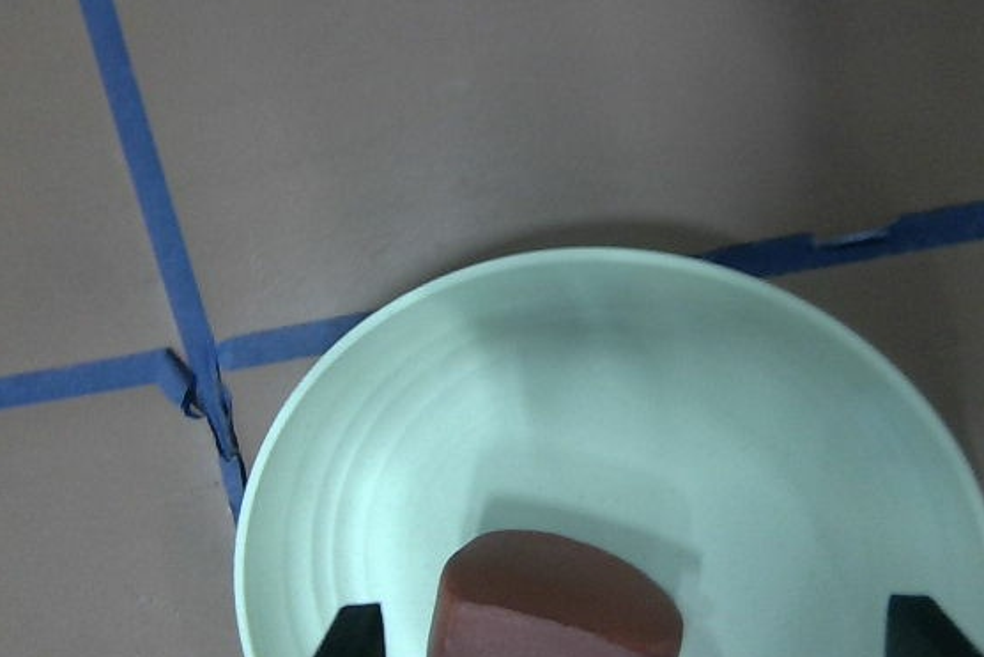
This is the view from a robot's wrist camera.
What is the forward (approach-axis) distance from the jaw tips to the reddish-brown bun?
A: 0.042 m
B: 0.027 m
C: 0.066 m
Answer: B: 0.027 m
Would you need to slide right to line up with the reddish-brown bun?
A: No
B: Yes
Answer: A: No
